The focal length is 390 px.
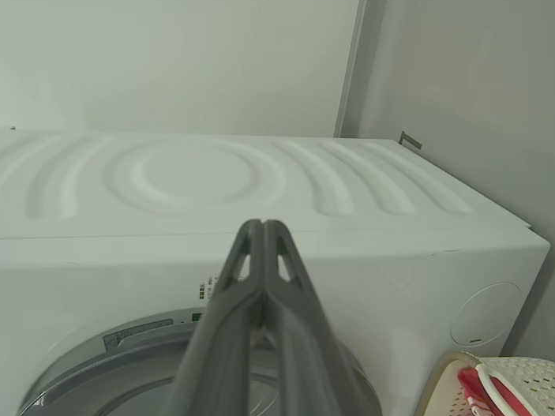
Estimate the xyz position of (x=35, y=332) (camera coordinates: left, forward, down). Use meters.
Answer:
(0.170, 0.263, 0.088)

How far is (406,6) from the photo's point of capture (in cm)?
57.5

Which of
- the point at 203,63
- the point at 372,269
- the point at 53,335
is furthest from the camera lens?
the point at 203,63

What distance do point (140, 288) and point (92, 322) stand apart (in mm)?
43

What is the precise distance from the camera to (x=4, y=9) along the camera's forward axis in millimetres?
491

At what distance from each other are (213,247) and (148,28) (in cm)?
42.8

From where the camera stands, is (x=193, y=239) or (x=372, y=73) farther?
(x=372, y=73)

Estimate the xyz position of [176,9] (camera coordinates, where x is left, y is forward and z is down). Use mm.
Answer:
(150, 556, -295)

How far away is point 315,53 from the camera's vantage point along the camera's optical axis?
0.651m

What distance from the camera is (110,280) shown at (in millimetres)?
255

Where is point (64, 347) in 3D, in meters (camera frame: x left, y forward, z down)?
(0.154, 0.271, 0.101)

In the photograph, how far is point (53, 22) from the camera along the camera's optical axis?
51.5cm

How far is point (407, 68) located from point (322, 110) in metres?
0.170

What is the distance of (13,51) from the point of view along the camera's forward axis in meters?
0.517

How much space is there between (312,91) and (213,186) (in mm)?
391

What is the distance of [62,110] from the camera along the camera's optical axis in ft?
1.882

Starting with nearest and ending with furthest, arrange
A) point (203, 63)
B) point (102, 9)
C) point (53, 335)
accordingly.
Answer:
1. point (53, 335)
2. point (102, 9)
3. point (203, 63)

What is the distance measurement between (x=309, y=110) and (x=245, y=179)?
1.185 ft

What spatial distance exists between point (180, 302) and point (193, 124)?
430 millimetres

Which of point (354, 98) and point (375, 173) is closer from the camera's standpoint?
point (375, 173)

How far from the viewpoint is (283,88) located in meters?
0.665

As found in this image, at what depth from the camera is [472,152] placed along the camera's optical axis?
0.477 m

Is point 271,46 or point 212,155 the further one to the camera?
point 271,46
